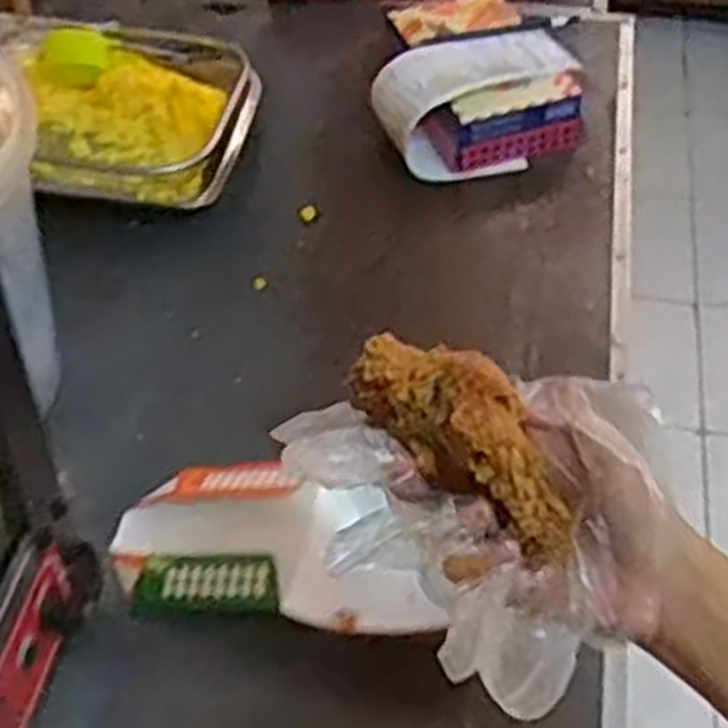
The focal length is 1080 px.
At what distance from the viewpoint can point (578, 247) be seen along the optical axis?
2.815ft

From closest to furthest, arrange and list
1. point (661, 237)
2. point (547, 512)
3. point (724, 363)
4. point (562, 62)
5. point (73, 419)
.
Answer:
point (547, 512) < point (73, 419) < point (562, 62) < point (724, 363) < point (661, 237)

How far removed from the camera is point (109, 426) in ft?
2.44

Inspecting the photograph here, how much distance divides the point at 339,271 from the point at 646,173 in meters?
1.38

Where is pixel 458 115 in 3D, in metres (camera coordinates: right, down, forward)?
(0.078, -0.206, 0.892)

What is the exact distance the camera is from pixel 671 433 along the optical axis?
66.81 inches

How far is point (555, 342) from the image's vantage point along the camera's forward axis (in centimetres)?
77.4

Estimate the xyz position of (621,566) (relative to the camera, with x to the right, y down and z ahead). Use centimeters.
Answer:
(10.1, 8.0, 42.9)

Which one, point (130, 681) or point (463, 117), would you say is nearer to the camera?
point (130, 681)

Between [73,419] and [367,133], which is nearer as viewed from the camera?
[73,419]

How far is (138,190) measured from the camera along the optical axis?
86.0 centimetres

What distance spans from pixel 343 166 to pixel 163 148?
15.8cm

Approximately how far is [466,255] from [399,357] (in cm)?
43.1

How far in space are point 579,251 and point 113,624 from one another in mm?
460

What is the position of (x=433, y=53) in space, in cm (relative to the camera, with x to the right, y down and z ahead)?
(5.8, -26.2, 91.3)

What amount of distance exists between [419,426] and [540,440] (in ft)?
0.16

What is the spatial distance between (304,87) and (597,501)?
2.404ft

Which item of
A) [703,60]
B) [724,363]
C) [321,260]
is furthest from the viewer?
[703,60]

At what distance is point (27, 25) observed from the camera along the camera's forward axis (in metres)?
0.97

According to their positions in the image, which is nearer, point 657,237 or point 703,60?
point 657,237

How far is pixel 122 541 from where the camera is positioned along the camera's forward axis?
671mm

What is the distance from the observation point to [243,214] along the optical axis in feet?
2.94

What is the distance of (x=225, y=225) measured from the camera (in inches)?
35.02
